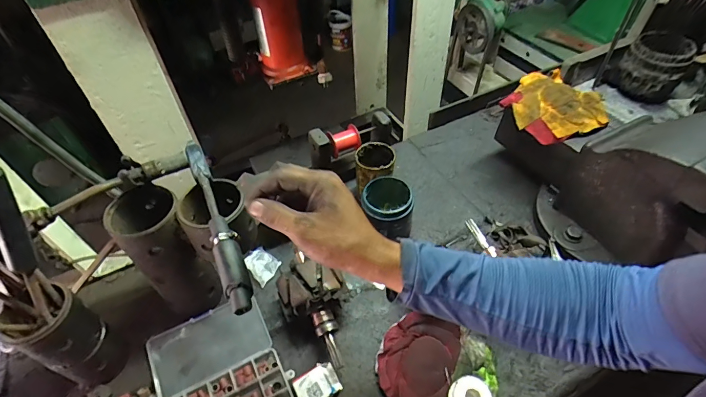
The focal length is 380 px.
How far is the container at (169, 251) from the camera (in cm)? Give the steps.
Edges: (127, 190), (197, 316)
Physical size across the view ≈ 21.3 cm
Size in pixels = √((197 - 127)² + (316 - 190)²) = 144 px
Distance from the camera = focal length × physical size / size in pixels = 380 × 21.3 / 144 = 56.2 cm
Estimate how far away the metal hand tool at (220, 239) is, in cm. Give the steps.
Edges: (191, 141), (245, 312)
Physical size across the view ≈ 21.9 cm
Size in pixels = √((245 - 191)² + (312 - 141)²) = 179 px
Distance from the camera = focal length × physical size / size in pixels = 380 × 21.9 / 179 = 46.5 cm
